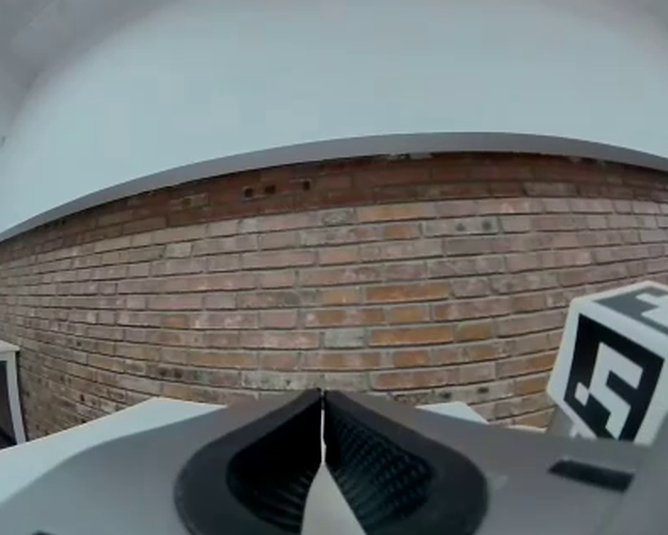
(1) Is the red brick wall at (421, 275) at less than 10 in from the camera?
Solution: no
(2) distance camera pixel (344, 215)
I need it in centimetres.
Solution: That's 73.9 cm.
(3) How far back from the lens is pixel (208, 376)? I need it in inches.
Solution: Close to 27.8 in.
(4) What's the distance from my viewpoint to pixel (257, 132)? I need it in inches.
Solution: About 26.0 in from the camera.
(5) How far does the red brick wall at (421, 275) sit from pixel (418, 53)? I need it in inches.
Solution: Somewhere around 28.0 in.
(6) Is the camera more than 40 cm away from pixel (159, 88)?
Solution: yes
